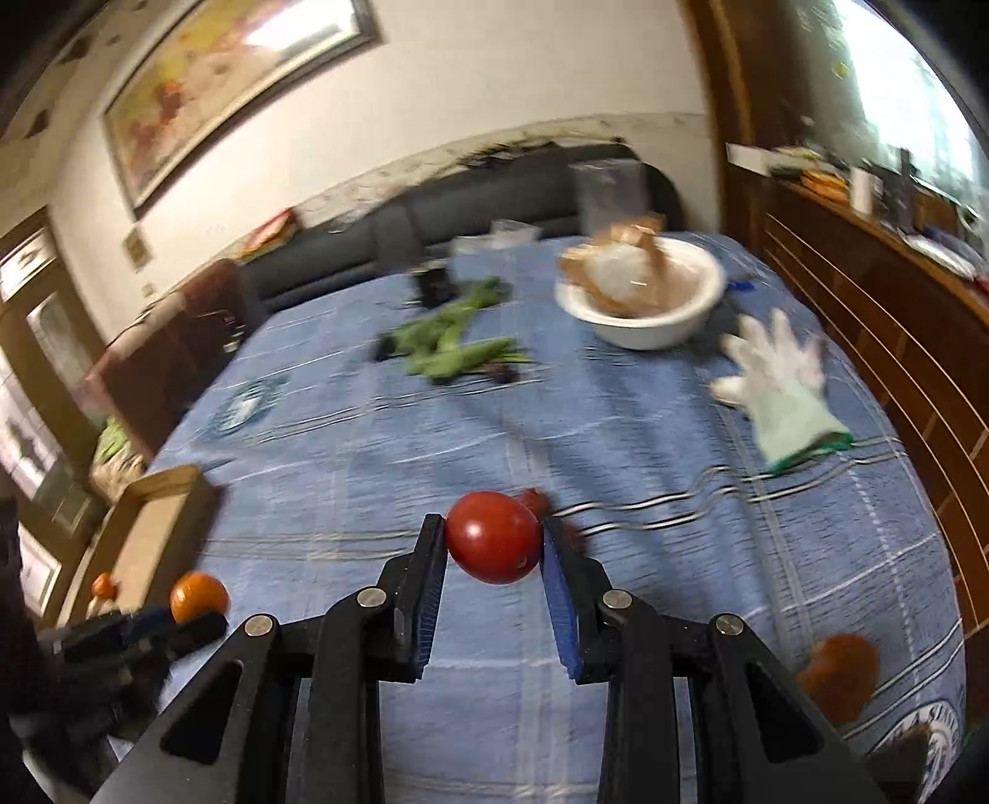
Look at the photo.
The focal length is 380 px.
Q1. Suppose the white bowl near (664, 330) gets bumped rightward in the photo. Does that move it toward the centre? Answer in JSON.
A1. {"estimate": "no"}

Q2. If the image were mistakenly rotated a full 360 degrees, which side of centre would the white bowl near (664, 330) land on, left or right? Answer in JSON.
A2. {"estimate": "right"}

